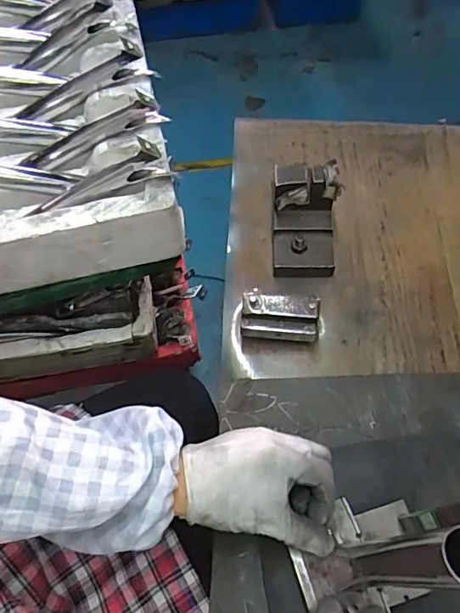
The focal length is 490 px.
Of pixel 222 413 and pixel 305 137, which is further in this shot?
pixel 305 137

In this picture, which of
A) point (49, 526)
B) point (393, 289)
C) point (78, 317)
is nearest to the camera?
point (49, 526)

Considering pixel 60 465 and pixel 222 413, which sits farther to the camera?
pixel 222 413

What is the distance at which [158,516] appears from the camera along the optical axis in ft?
1.100

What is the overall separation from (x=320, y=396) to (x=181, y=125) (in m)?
1.600

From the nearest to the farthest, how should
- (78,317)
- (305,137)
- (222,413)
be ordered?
(222,413) < (305,137) < (78,317)

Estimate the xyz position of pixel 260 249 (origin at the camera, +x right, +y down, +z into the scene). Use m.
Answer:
(0.032, -0.061, 0.523)

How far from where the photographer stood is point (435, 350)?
47.9cm

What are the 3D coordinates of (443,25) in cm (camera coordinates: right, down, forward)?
(80.1, -105.3, 184.0)

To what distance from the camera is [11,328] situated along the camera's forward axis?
0.628 metres

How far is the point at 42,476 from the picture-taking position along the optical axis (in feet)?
1.062

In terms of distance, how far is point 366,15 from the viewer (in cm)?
177.4

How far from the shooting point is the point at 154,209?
1.403ft

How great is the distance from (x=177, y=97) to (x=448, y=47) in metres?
1.049

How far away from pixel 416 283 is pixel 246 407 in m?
0.227

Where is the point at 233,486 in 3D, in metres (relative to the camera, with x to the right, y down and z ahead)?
(0.003, 0.128, 0.349)

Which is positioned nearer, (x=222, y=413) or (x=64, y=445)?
(x=64, y=445)

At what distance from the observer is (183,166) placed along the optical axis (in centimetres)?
156.0

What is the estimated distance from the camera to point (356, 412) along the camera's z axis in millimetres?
447

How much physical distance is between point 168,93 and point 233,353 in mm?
1575

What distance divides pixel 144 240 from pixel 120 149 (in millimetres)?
90

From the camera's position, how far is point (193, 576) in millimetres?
437

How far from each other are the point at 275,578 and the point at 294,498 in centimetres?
6.4
